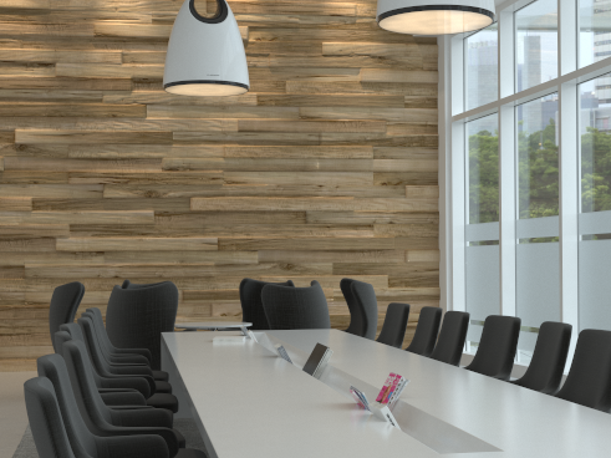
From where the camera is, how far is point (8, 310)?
544 inches

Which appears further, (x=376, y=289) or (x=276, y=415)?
(x=376, y=289)

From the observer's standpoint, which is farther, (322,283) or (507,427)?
(322,283)

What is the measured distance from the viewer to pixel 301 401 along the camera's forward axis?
454 centimetres

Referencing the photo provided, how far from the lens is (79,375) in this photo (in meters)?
4.67

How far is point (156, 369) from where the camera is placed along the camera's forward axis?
9.84m

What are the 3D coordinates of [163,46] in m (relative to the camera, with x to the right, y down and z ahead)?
(-1.80, -2.31, 14.19)

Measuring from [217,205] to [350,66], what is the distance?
2.52 m

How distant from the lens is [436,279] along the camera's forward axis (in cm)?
1451

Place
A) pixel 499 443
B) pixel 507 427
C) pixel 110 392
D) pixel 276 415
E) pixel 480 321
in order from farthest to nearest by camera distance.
pixel 480 321 → pixel 110 392 → pixel 276 415 → pixel 507 427 → pixel 499 443

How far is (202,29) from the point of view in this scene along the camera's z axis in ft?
36.1

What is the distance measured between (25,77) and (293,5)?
350 cm

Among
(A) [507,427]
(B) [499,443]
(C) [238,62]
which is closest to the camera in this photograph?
(B) [499,443]

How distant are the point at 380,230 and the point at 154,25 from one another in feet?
12.8

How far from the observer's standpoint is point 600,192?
10.7 m

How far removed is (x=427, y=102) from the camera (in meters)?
14.6

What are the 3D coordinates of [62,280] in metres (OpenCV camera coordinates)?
(-3.04, 0.65, 13.92)

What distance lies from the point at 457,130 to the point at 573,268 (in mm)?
3606

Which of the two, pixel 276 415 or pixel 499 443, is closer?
pixel 499 443

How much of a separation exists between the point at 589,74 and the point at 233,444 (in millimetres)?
8081

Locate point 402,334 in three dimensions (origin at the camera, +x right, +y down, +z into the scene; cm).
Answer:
(79, 86, 899)

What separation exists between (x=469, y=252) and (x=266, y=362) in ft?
26.6

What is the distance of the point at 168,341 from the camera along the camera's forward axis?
820cm
